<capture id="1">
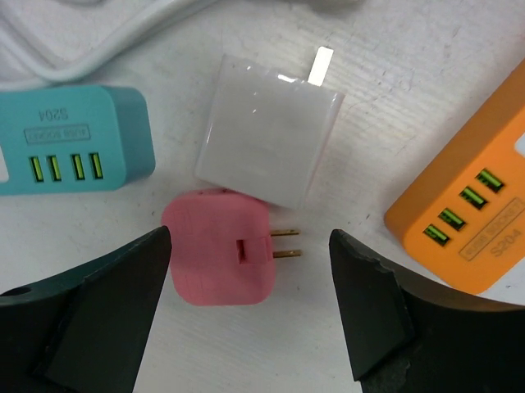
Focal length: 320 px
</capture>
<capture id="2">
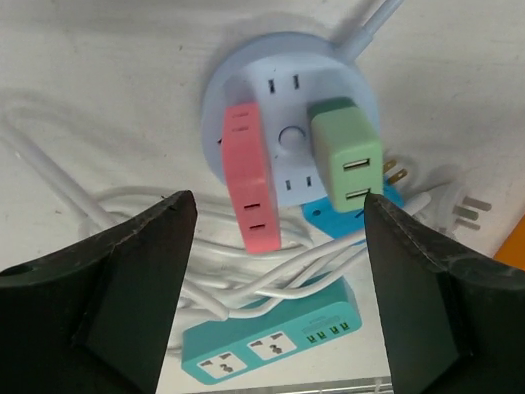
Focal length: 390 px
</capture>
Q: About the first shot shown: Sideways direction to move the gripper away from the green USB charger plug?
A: Right
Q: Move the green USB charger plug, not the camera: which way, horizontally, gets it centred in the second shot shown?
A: Left
